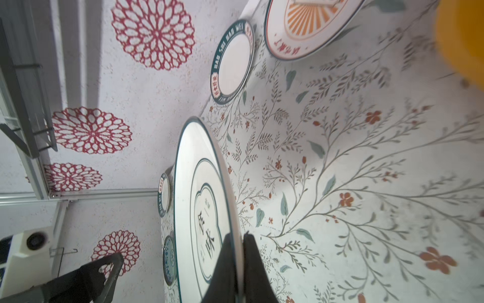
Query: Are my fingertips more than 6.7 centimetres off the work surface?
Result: yep
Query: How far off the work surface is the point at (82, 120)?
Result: 30 centimetres
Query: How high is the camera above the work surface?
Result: 22 centimetres
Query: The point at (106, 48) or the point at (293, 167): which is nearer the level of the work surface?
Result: the point at (293, 167)
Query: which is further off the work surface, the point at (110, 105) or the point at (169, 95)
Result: the point at (110, 105)
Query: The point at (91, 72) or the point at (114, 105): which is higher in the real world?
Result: the point at (91, 72)
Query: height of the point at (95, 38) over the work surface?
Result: 27 centimetres
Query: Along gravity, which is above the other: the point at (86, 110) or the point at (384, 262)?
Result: the point at (86, 110)
